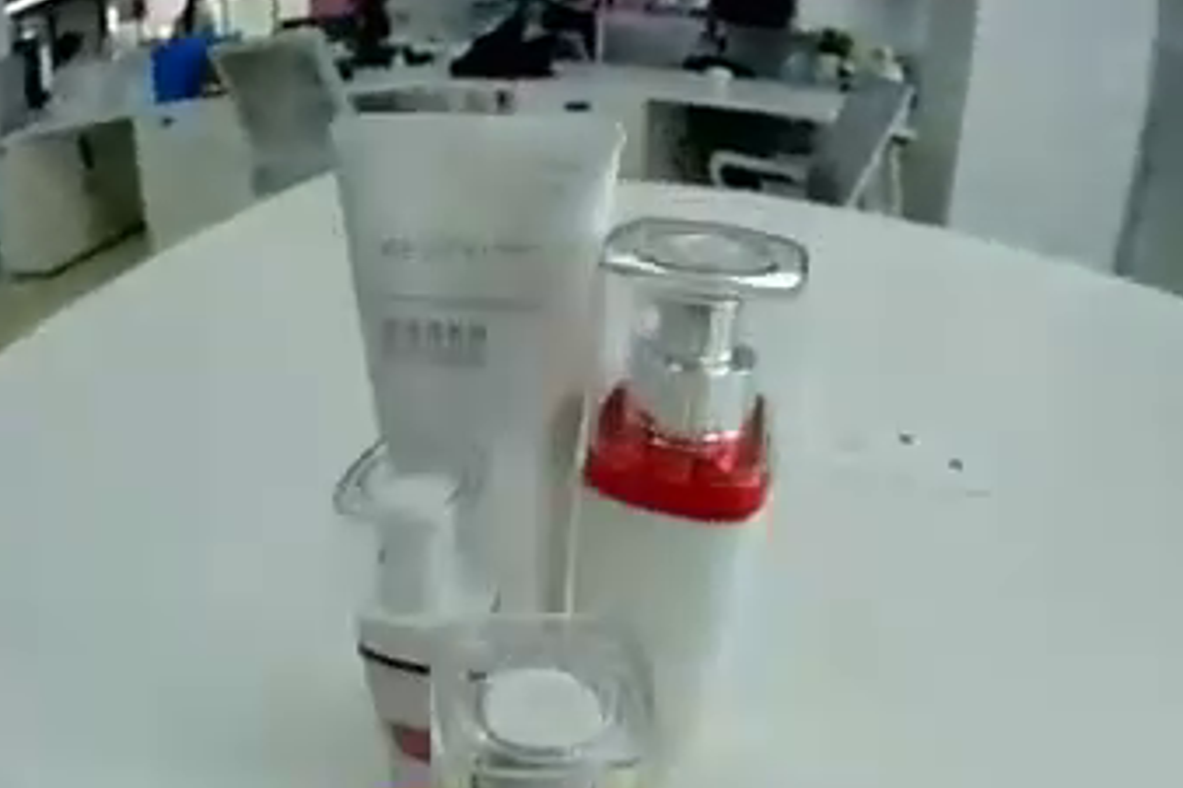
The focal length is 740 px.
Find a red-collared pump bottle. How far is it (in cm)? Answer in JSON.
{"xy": [677, 481], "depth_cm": 14.0}
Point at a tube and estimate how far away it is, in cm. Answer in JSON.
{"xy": [474, 211], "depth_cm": 13.7}
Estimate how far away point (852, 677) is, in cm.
25.2
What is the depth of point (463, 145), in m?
0.132
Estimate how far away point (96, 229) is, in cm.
299.7
